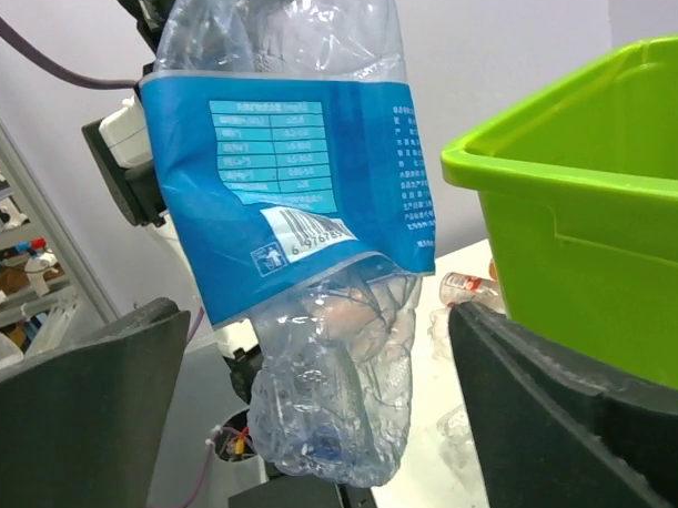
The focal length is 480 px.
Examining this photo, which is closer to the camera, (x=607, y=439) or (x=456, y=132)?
(x=607, y=439)

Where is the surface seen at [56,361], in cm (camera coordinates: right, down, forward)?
(-5.4, 2.0, 9.0)

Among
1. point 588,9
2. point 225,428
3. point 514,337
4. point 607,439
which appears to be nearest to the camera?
point 607,439

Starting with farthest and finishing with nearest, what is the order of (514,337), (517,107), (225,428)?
(225,428), (517,107), (514,337)

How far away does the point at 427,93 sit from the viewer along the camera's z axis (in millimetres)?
850

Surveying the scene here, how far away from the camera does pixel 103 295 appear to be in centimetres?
82.3

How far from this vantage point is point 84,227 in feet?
2.57

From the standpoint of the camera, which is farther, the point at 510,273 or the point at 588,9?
the point at 588,9

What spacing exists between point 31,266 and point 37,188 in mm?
651

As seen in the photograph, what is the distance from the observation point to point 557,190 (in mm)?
266

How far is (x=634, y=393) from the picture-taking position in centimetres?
7.7

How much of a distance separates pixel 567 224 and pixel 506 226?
0.05m

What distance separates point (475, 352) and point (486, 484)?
0.105ft

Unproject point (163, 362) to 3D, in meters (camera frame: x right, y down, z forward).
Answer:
(-0.047, 0.029, 0.128)

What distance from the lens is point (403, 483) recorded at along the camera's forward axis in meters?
0.56

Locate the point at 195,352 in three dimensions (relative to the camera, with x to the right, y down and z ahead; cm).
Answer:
(-27.1, 18.6, 90.6)

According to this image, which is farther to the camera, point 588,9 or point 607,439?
point 588,9

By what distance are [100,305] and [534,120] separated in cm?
74.6

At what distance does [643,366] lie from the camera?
30.4 centimetres

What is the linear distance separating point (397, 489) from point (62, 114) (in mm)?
700

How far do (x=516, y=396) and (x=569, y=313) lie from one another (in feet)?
0.84

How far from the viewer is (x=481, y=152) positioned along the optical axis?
0.36 meters

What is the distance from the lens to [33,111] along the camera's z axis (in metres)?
0.70
